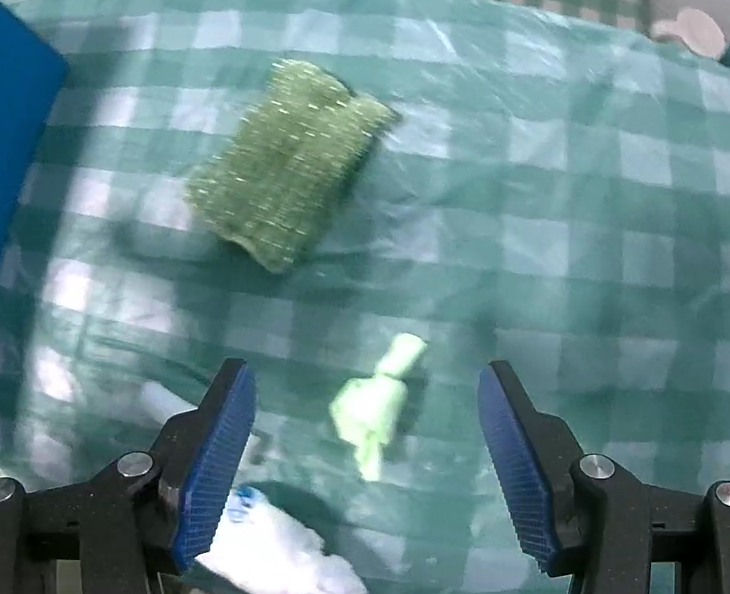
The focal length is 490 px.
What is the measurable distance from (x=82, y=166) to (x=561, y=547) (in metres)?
0.315

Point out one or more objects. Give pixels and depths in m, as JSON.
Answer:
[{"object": "white crumpled bag", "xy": [286, 558], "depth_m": 0.200}, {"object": "green knitted cloth", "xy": [286, 164], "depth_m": 0.240}]

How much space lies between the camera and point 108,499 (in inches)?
2.72

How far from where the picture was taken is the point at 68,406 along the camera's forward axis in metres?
0.253

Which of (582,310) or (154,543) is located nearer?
(154,543)

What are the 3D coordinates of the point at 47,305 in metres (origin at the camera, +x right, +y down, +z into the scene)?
(-0.199, 0.010, 0.259)

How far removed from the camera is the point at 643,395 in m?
0.228

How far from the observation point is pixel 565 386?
0.232m

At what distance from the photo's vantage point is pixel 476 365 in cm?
23.7

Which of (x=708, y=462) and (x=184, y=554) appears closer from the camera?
(x=184, y=554)

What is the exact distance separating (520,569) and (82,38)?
1.460ft

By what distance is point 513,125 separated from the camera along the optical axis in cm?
24.5

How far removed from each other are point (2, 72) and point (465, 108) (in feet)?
0.930

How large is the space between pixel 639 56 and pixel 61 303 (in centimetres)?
39.3

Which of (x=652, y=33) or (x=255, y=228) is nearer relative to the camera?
(x=255, y=228)

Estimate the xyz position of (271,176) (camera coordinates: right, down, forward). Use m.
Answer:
(-0.048, -0.061, 0.240)

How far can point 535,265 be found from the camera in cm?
23.9

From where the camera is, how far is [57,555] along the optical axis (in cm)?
6.5
